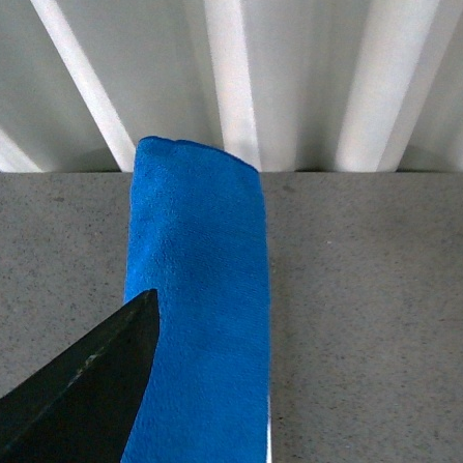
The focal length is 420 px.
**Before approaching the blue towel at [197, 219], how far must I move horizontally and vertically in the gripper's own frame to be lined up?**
left by 7.9 cm, down by 9.5 cm

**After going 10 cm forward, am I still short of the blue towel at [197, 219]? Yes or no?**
yes

